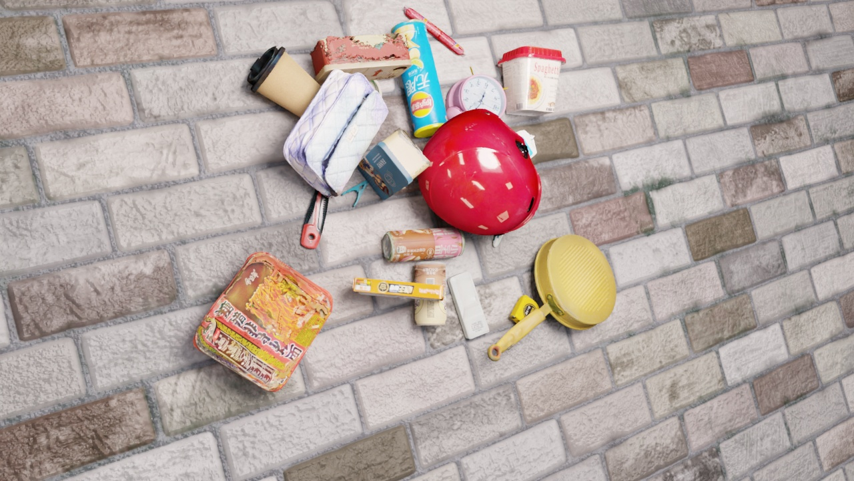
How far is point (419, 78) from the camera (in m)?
1.14
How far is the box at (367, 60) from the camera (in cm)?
110.3
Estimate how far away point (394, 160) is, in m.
1.04
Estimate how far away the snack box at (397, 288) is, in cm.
106.6
